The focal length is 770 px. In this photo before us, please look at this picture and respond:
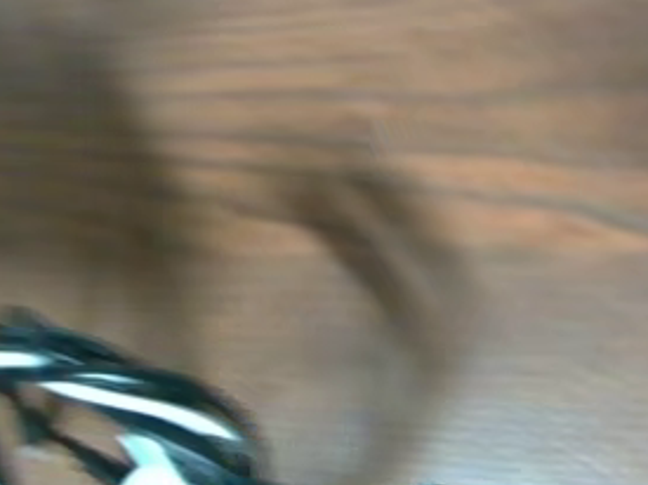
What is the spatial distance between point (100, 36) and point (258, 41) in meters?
0.078

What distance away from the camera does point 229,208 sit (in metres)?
0.293

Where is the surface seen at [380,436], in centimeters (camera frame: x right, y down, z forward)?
(1.9, 6.6, 25.4)

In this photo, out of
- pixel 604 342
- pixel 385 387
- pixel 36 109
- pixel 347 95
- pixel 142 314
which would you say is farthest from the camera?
pixel 36 109

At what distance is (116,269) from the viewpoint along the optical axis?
0.311 metres

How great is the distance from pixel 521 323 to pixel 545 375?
1.8 centimetres

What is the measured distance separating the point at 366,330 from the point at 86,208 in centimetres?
13.5

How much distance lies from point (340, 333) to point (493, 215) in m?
0.066

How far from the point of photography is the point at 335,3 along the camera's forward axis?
28.7 cm

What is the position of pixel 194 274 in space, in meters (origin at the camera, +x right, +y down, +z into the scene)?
(-0.049, 0.013, 0.295)

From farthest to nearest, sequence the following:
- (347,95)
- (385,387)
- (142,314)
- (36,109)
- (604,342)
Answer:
1. (36,109)
2. (142,314)
3. (347,95)
4. (385,387)
5. (604,342)

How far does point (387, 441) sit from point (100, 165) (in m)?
0.165

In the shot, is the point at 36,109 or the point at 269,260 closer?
the point at 269,260

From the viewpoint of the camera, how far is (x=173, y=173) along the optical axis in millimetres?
306

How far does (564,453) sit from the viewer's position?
22.8cm

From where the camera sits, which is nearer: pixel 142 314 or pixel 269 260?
pixel 269 260

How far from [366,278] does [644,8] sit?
12.4 centimetres

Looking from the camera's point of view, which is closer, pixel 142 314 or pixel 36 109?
pixel 142 314

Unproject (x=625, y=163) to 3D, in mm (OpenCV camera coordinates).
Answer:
(94, -24, 235)

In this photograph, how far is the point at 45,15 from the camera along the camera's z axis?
349 millimetres

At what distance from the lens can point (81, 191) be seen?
32.5 cm

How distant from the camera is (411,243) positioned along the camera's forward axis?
0.260 meters

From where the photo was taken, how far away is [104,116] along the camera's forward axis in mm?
325
